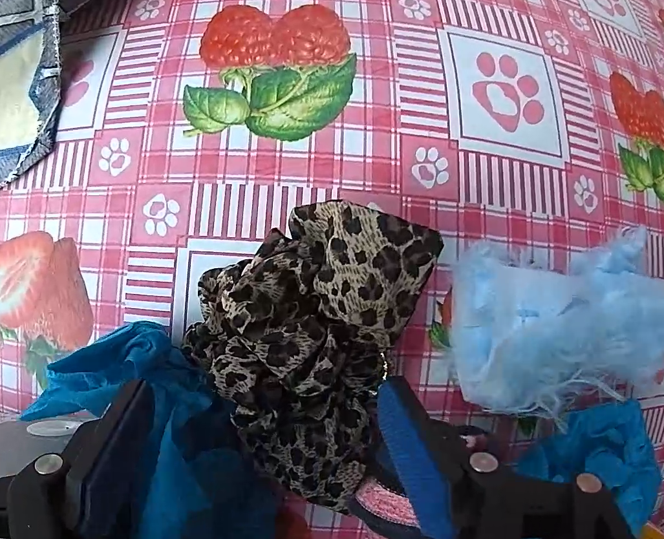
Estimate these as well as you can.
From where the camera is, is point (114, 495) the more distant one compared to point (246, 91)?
no
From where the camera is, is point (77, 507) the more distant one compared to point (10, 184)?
no
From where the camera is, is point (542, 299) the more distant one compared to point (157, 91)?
no
